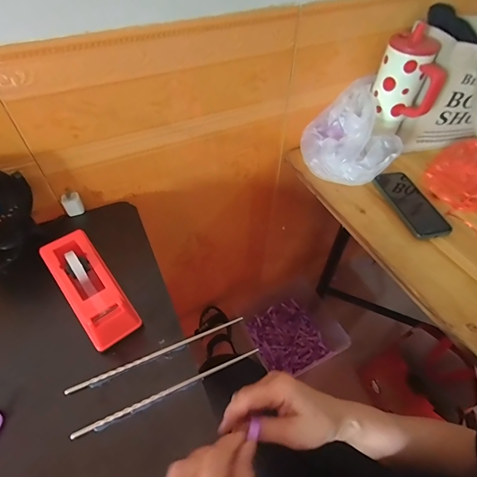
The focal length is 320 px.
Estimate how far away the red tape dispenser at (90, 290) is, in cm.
41.6
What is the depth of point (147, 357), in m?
0.40
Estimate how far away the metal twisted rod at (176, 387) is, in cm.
37.5
